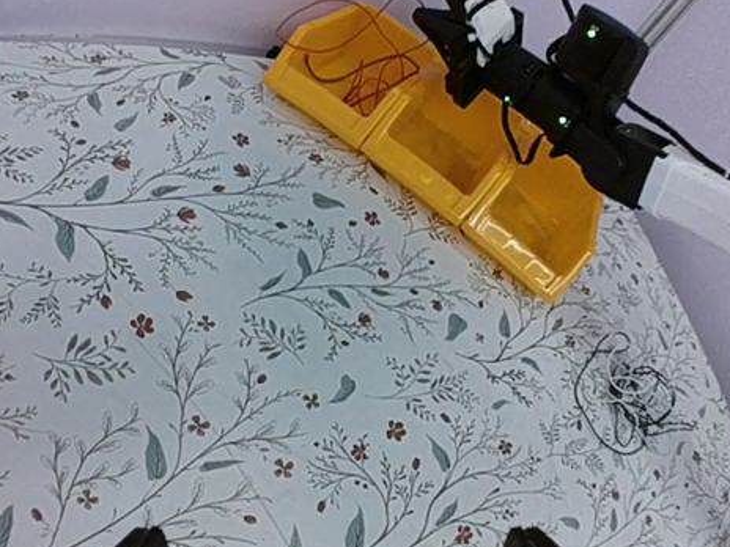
Point (340, 231) and point (151, 14): distance (meters)? Tell me briefly.
Answer:
Going straight from point (340, 231) to point (151, 14) covers 0.324 m.
Depth of point (151, 14) from the viewer (meters)? Tell me briefly.
Answer:
Point (151, 14) has a depth from the camera of 0.506 m.
How far does point (92, 422) lie from the point of view of this shot (meters)? Tell me briefly.
Answer:
The distance between the lens and point (92, 422) is 0.294 m.
How far does point (342, 319) lie from the point of view of this shot (meters)? Tell me briefly.
Answer:
The distance between the lens and point (342, 319) is 0.421 m.
Between point (446, 27) and point (342, 319), how far is it (meters)? Tell me briefly.
Answer:
Point (446, 27) lies at a distance from point (342, 319) of about 0.293 m.
